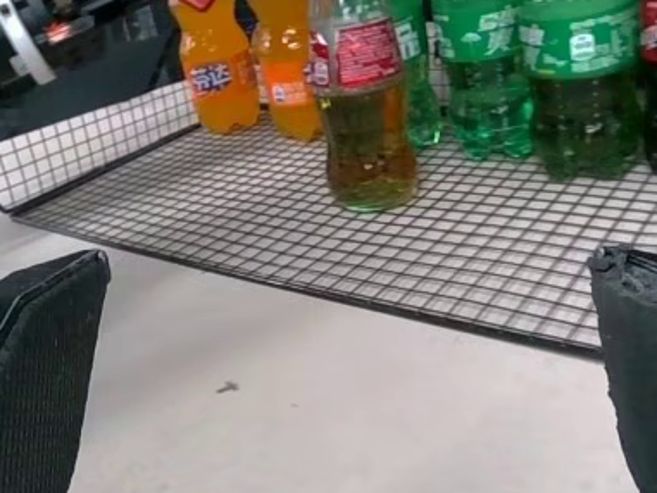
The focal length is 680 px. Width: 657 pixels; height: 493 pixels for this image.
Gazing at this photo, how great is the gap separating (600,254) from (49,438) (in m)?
0.077

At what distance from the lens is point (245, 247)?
386 mm

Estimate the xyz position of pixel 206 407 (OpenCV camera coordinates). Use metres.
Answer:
(-0.048, 0.063, 0.266)

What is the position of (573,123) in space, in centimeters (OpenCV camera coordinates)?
(13.0, -6.6, 36.9)

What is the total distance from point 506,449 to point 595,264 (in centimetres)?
13.9

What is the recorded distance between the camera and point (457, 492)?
0.211 meters

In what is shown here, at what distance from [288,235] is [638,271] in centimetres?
30.8

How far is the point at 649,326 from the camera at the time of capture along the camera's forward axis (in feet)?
0.285

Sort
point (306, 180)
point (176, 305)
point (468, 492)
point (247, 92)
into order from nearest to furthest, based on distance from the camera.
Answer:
point (468, 492)
point (176, 305)
point (306, 180)
point (247, 92)

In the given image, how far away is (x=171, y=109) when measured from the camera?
0.693 metres

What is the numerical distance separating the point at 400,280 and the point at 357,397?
0.084m

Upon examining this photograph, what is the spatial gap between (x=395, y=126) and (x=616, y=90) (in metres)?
0.114

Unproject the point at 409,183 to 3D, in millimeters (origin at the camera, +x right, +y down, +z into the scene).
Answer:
(46, -36, 394)

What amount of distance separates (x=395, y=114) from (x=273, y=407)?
186 millimetres

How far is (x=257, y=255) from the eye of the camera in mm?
375

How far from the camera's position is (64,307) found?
0.085m

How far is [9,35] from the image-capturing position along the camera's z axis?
0.365 m

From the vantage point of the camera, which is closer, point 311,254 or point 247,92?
point 311,254

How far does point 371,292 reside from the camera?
321 millimetres

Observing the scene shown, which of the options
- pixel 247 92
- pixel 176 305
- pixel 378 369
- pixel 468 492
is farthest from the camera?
pixel 247 92

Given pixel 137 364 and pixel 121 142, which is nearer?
pixel 137 364

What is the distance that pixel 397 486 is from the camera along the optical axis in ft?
0.713

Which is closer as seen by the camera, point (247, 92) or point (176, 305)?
point (176, 305)
